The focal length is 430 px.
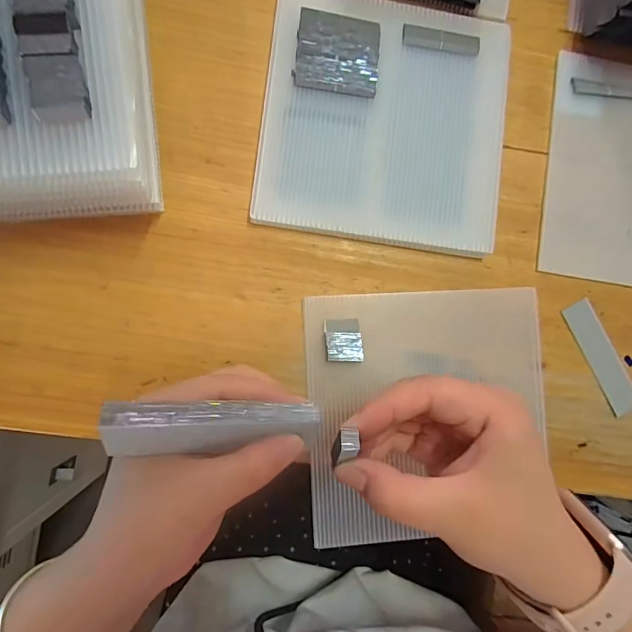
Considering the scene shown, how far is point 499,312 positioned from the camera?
284 mm

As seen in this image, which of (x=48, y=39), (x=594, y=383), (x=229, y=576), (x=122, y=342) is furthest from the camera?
(x=229, y=576)

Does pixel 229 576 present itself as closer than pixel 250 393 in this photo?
No

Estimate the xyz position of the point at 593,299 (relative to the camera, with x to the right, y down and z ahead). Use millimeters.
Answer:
(193, -11, 298)

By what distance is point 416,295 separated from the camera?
27.8 centimetres

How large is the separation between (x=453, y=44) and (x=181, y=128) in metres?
0.19

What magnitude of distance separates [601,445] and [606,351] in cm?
6.4

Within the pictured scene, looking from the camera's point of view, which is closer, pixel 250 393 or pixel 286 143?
pixel 250 393

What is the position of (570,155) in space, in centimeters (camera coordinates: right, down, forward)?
(17.8, -11.2, 30.0)

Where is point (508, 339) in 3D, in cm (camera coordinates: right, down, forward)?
(12.8, 1.6, 28.6)

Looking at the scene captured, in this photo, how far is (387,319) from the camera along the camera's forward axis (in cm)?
27.8

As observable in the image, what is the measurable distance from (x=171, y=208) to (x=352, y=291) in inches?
5.01

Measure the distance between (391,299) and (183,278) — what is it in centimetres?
13.3

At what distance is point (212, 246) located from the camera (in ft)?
0.90

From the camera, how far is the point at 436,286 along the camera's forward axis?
285 millimetres

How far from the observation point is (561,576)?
7.25 inches

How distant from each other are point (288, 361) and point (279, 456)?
9.2 centimetres

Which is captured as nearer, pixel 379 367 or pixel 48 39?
pixel 48 39

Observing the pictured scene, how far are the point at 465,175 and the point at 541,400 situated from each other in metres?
0.16

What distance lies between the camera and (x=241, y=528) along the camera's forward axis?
0.42 m

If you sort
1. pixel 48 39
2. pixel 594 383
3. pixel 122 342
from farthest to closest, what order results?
pixel 594 383, pixel 122 342, pixel 48 39

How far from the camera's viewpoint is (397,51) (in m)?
0.28

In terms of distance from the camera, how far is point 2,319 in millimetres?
259
